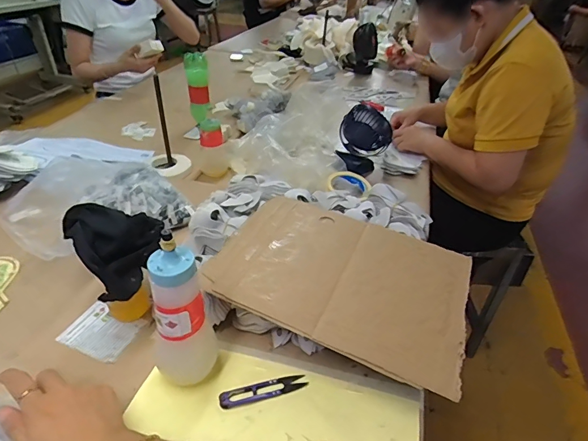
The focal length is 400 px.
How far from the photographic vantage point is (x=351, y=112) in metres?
0.952

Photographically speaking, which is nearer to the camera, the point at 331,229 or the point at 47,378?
the point at 47,378

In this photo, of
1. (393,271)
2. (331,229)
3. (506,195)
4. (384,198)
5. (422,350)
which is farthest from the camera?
(506,195)

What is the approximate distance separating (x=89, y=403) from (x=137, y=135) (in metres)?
0.852

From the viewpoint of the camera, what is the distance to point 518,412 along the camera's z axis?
1.203 metres

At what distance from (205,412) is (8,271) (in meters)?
0.403

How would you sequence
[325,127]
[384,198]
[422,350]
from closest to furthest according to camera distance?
[422,350], [384,198], [325,127]

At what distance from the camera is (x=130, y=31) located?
4.595 feet

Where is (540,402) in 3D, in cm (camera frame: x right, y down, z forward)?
(75.9, 56.0, 122.6)

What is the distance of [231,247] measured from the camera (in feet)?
1.791

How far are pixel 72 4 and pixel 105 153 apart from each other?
69.0cm

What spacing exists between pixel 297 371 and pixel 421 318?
166 millimetres

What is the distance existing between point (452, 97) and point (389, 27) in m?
1.197

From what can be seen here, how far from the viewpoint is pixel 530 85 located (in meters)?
0.773

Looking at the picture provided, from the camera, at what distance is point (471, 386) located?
4.176 feet

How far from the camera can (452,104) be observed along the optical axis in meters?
1.031

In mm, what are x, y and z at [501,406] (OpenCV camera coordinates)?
(638, 572, 1221)

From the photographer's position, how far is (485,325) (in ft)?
4.427

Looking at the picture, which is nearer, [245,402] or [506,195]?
[245,402]

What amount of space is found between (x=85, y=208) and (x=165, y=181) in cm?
23.1

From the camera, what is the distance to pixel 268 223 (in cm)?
60.3

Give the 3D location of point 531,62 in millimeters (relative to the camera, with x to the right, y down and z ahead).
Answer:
(451, -301, 756)

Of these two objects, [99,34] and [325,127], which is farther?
[99,34]
